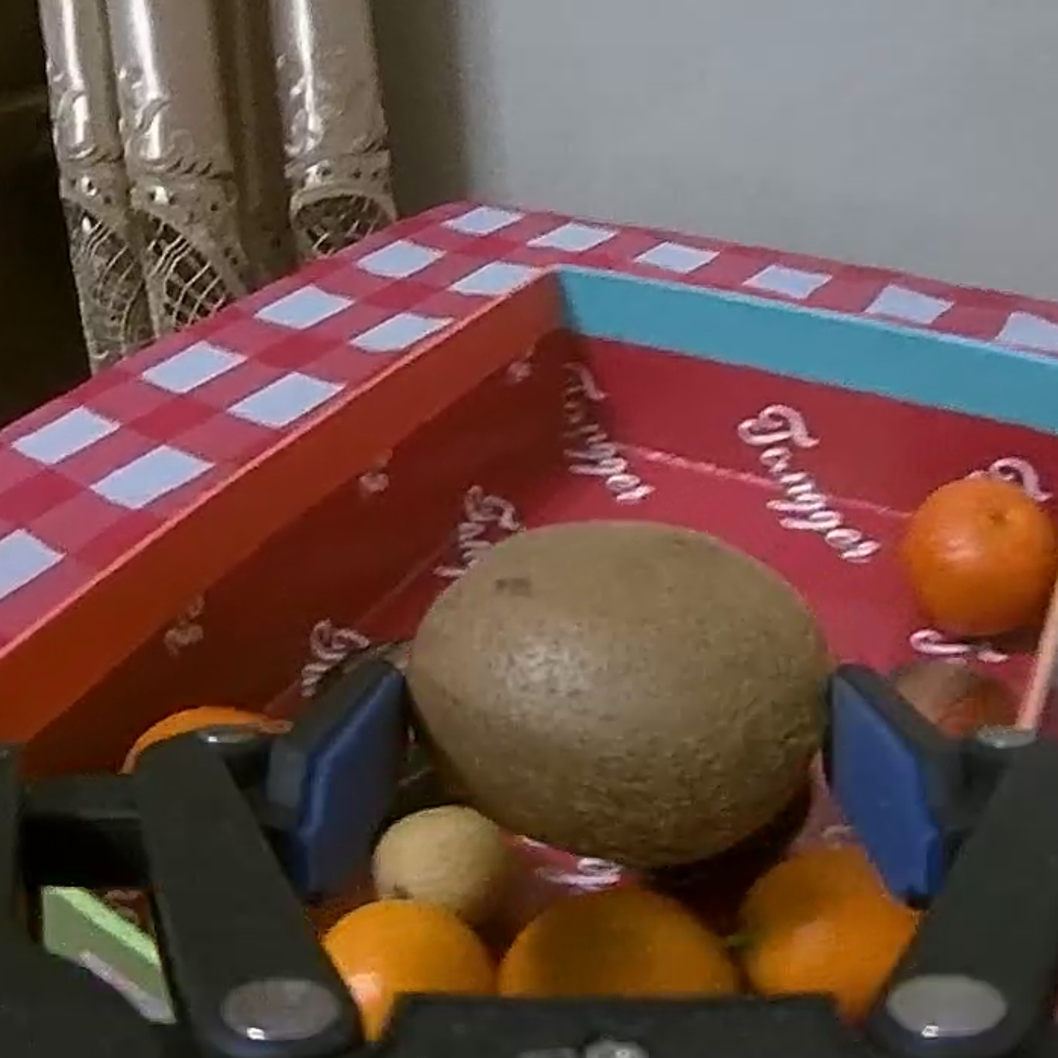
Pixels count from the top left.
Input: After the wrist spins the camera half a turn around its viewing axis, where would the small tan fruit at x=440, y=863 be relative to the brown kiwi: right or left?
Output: Right.
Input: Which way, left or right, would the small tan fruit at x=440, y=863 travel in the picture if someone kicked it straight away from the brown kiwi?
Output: Left.
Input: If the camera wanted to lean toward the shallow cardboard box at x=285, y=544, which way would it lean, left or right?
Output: Left.
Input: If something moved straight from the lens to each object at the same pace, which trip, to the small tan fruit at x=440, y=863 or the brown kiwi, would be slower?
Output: The small tan fruit.
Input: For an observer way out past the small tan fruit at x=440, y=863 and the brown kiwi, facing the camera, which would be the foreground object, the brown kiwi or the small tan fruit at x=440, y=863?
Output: The small tan fruit.
